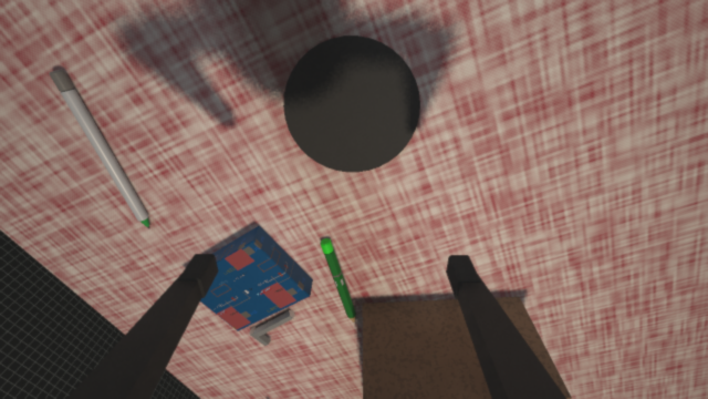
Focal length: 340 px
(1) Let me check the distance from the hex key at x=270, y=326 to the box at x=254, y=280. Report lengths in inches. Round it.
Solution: 3
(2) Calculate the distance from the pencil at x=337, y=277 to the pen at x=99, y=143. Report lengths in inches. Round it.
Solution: 8
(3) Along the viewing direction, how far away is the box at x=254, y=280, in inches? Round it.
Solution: 11
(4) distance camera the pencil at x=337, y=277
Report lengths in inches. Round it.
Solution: 12
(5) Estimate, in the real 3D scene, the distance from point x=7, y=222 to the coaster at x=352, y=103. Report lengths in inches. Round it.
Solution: 12
